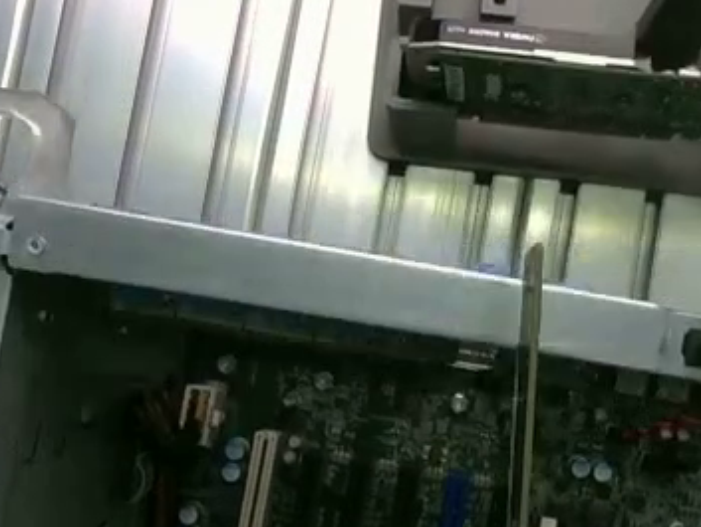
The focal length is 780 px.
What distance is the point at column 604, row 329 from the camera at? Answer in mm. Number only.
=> 182
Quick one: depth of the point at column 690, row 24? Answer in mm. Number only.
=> 320
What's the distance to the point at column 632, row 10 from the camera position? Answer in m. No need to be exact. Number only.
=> 0.35
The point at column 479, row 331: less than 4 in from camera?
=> no
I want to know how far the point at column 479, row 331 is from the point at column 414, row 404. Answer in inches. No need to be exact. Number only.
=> 6
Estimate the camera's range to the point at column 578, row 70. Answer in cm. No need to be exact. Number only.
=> 28
